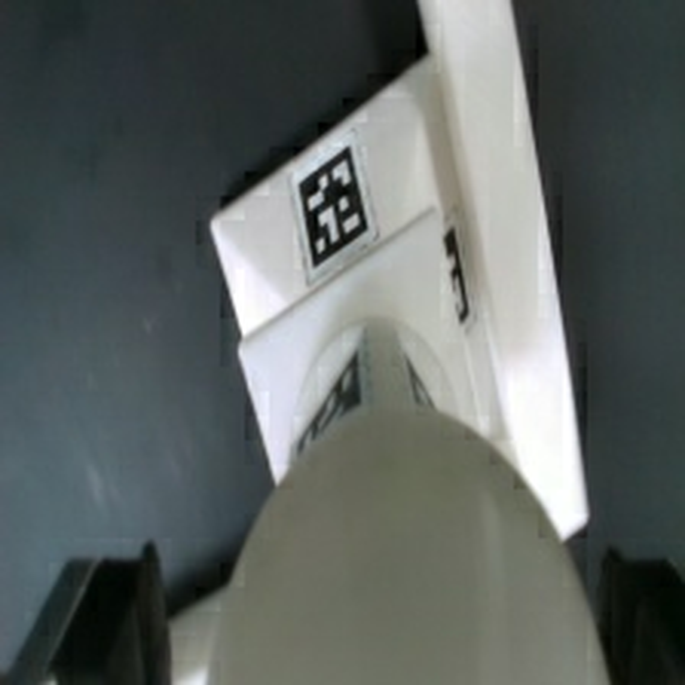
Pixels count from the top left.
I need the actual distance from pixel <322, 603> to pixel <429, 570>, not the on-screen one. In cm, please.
Just about 1.4 centimeters.
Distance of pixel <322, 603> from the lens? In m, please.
0.065 meters, roughly.
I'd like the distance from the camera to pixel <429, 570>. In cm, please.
Pixel <429, 570> sits about 6.4 centimeters away.
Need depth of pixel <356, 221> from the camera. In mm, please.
Pixel <356, 221> sits about 164 millimeters away.
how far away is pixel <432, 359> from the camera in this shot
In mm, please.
Pixel <432, 359> sits about 126 millimeters away.
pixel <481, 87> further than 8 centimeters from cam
Yes
